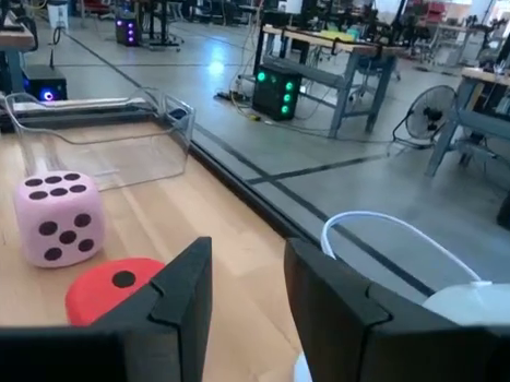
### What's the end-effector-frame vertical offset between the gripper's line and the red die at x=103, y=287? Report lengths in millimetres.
down by 99

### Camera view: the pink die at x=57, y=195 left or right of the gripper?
left

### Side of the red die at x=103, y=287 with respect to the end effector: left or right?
left

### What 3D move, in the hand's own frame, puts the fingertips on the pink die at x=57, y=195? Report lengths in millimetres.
left by 173, then down by 72, then forward by 236

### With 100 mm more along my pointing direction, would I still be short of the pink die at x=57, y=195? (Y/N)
Y

